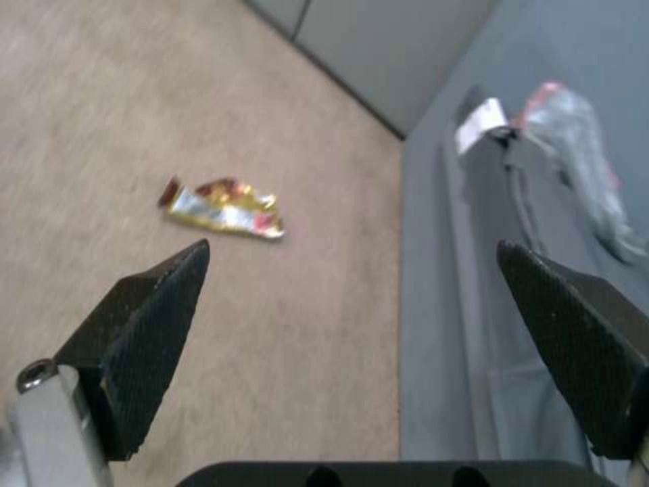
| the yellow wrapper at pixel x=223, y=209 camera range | 59 centimeters |
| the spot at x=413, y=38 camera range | 97 centimeters |
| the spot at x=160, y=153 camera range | 59 centimeters |
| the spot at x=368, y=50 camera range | 102 centimeters |
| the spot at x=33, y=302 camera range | 40 centimeters |
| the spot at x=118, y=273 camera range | 46 centimeters |
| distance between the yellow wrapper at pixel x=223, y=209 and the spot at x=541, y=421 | 51 centimeters |
